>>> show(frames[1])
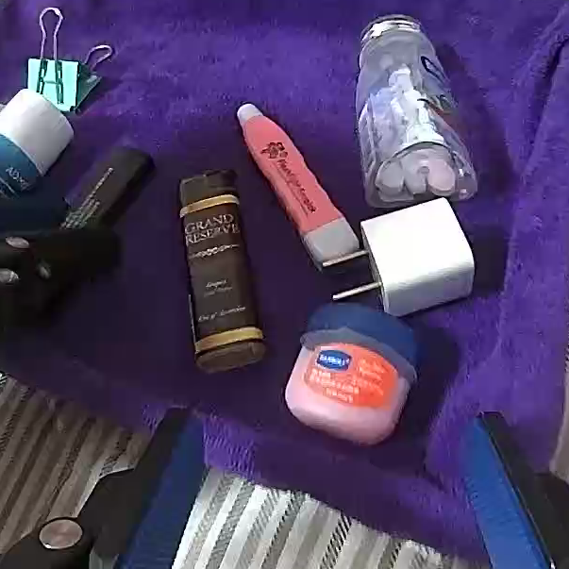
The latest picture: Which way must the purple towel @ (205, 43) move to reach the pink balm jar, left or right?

Right

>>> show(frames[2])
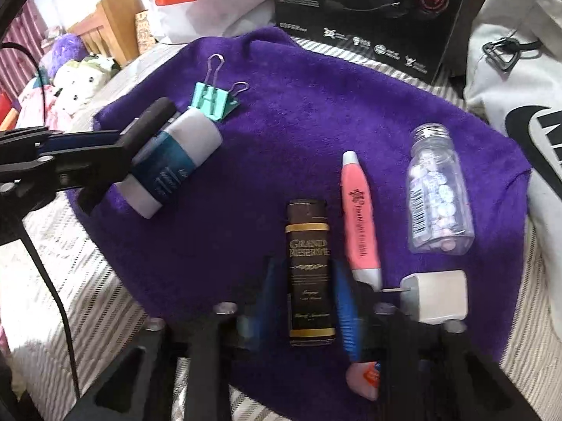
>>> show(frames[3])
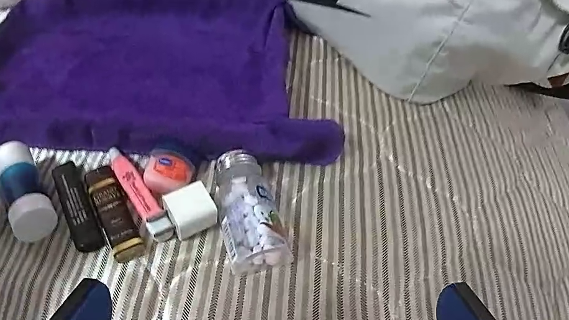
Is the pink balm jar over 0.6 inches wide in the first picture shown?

Yep

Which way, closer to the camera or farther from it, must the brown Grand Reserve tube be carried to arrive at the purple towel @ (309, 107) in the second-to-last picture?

Farther

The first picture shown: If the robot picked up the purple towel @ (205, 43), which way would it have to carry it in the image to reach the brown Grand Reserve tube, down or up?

Down

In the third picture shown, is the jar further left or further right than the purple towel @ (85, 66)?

Right

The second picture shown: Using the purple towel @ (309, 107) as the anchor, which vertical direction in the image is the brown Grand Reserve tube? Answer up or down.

Down

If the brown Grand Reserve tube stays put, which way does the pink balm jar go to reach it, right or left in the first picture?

Left

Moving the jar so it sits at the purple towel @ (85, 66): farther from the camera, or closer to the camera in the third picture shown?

Farther

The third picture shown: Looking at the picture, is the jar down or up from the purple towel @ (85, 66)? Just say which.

Down

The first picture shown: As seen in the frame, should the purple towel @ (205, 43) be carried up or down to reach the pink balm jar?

Down

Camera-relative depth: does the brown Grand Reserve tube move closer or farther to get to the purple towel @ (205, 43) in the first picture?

Farther

